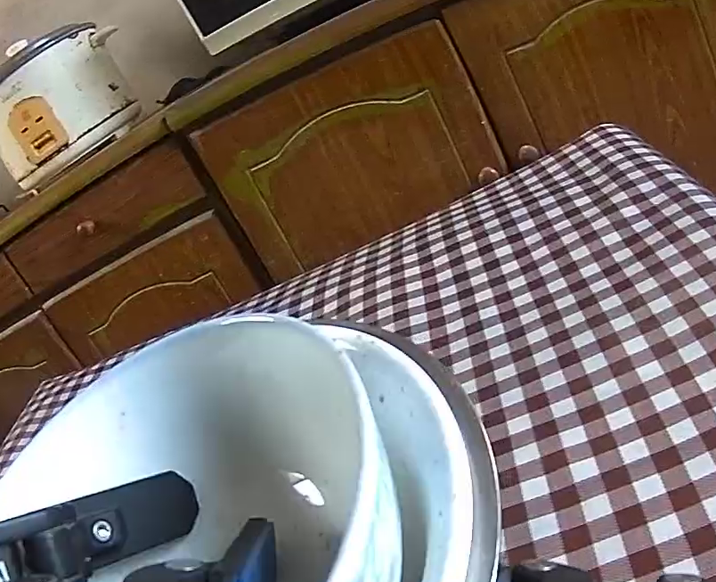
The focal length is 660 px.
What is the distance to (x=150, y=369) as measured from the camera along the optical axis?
0.163 m

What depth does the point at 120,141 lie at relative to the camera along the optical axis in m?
0.856

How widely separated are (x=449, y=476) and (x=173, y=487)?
0.265 ft

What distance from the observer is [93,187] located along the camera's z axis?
90.0 cm

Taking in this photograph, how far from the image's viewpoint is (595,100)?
2.516 feet

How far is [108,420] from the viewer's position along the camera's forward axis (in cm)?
16.3

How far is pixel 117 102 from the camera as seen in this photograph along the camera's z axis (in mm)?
1037

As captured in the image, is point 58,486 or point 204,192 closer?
point 58,486

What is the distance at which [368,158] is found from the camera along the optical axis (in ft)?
2.753

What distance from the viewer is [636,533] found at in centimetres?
29.0

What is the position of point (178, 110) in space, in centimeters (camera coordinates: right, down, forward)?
(-23.0, -23.9, 82.2)

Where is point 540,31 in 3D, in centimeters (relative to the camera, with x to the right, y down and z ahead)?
(21.7, -31.6, 73.8)

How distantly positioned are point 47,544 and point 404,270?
54.9cm

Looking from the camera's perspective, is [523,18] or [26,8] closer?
[523,18]

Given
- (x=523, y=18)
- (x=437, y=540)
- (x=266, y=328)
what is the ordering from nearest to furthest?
(x=437, y=540)
(x=266, y=328)
(x=523, y=18)

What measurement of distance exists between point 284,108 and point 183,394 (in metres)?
0.706

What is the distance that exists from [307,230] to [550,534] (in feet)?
2.088

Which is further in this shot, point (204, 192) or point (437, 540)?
point (204, 192)

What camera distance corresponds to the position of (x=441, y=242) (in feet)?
2.201

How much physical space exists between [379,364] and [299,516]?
0.042 metres

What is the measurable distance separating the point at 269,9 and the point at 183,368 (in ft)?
2.554

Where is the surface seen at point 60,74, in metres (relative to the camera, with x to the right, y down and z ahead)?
(-0.473, -0.361, 0.956)

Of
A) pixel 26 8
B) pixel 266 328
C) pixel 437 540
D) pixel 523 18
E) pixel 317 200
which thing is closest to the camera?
pixel 437 540
